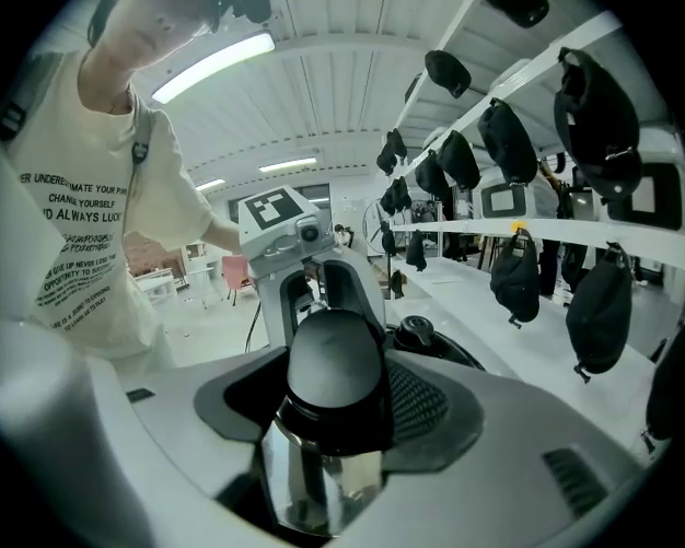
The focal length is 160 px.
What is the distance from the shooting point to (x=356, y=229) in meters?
4.307

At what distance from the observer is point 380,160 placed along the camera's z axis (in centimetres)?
138.9

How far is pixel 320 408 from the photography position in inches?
2.60

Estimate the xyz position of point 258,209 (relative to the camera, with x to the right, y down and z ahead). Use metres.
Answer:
(-0.092, -0.071, 0.163)

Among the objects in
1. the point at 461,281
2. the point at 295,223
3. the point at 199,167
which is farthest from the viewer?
the point at 199,167

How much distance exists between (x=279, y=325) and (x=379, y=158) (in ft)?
5.820

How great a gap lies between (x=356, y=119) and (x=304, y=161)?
1279 mm

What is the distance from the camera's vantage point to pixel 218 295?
294.4cm

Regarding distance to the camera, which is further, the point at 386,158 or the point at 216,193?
the point at 216,193

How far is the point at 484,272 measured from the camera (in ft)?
3.486

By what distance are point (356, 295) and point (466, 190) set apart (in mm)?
710

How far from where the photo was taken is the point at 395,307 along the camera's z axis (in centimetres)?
172.1

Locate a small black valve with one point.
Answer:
[413, 329]

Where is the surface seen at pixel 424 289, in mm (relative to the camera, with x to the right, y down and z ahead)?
(537, 102, 1031)

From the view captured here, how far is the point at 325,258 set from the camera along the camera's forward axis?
0.566 ft

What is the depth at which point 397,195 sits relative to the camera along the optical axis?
1.151m

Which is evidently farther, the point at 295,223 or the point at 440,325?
the point at 440,325

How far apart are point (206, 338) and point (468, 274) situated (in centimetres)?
279.1
